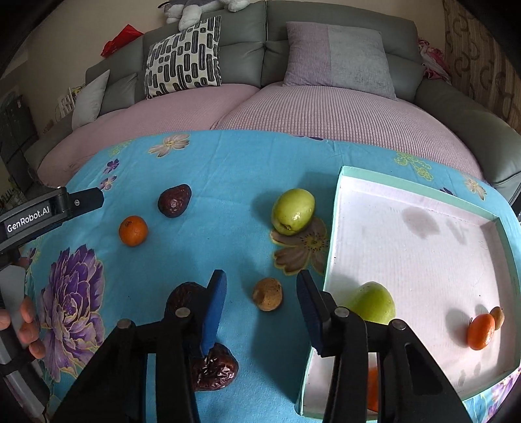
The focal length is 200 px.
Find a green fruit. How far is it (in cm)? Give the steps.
Location: (293, 209)
Opposite edges: (286, 235), (299, 188)
Span in the image = √((299 − 286)² + (235 − 188)²) = 49 px
Real span ≈ 4.6 cm
Distance from the camera = focal length × real span / span in the image = 200 × 4.6 / 49 = 18.8 cm
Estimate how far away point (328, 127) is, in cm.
34.0
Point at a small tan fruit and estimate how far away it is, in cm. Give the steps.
Location: (268, 288)
Opposite edges: (252, 294), (282, 294)
Span in the image = 282 − 252 = 30 px
Real span ≈ 2.2 cm
Distance from the camera = focal length × real span / span in the image = 200 × 2.2 / 30 = 14.7 cm
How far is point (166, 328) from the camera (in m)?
0.06
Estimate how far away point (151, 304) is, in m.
0.15
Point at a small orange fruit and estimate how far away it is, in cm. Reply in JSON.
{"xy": [133, 228], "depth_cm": 18.5}
